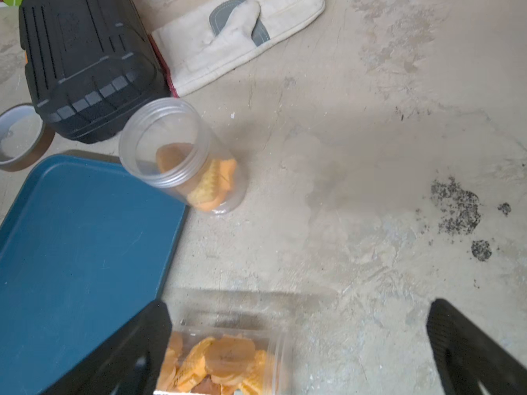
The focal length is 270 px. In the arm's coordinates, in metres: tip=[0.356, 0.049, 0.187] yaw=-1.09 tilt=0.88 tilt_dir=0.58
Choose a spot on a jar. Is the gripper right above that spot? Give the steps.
Jar: at (171, 151)
Where the gripper would land: (320, 298)
Offset right in the image ≈ -0.117 m
Offset up in the image ≈ 0.105 m
Image right, in the arm's axes = (cos(yaw), sin(yaw)) = (cos(-1.09), sin(-1.09)) = (0.462, -0.887)
Image up, in the arm's axes = (-sin(yaw), cos(yaw)) = (0.887, 0.462)
Move = offset right * image right + offset up * image up = -0.117 * (0.462, -0.887) + 0.105 * (0.887, 0.462) = (0.039, 0.152) m
Target = tip + move = (0.356, 0.049) + (0.039, 0.152) = (0.395, 0.201) m
Length of the move = sqrt(0.039^2 + 0.152^2) = 0.157 m
Lined up (within 0.02 m)? 0.157 >= 0.02, so no
